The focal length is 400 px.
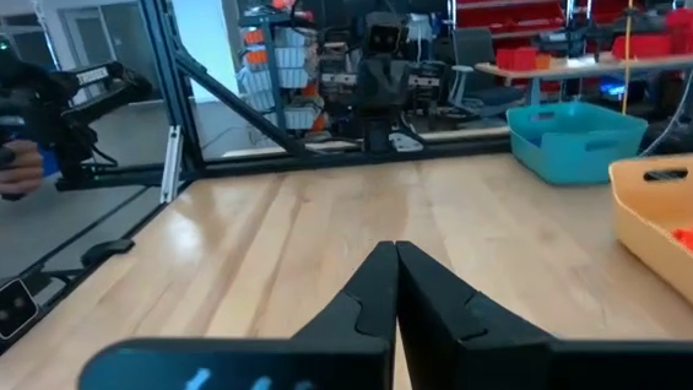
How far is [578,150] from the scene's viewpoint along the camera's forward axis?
1.701ft

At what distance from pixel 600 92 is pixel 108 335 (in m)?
4.213

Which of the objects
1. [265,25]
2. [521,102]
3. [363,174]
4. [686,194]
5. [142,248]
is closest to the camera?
[686,194]

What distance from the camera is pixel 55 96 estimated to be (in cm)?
70.3

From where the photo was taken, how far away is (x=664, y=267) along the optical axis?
33.3 centimetres

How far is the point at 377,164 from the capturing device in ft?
2.384

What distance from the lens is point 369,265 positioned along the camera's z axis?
8.8cm

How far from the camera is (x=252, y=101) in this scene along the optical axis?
8.896 ft

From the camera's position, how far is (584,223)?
0.454 metres

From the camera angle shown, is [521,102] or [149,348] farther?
[521,102]

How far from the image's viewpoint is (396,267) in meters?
0.086

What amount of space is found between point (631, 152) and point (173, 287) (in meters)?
0.592

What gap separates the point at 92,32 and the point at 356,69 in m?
4.377

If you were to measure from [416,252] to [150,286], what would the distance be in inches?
16.29

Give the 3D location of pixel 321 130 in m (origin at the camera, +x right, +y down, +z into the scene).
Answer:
(-0.195, -0.514, 3.163)

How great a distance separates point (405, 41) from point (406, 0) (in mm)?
3530

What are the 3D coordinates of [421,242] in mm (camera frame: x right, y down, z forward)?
(86, 54, 457)

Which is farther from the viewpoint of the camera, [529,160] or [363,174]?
[363,174]

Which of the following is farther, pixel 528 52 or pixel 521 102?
pixel 521 102

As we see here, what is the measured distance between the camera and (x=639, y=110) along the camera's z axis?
3.302m

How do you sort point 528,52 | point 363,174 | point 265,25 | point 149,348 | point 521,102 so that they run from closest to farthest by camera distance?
point 149,348 → point 363,174 → point 528,52 → point 265,25 → point 521,102

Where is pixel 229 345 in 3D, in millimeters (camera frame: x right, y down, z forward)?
(-10, 13, 35)

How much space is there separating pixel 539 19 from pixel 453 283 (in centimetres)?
420.4
